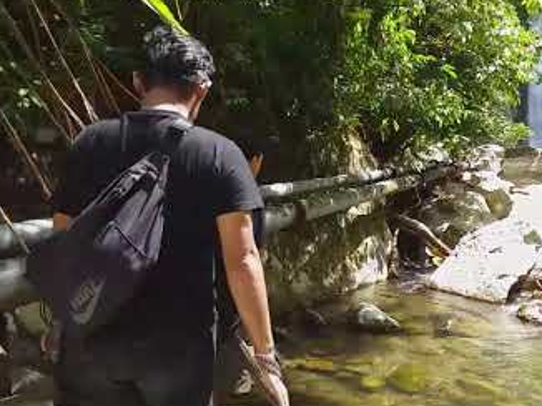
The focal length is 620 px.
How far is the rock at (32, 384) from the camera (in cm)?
338.6
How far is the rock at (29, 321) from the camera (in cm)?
385.9
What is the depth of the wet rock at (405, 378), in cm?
433.8
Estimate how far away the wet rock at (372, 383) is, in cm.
422.1
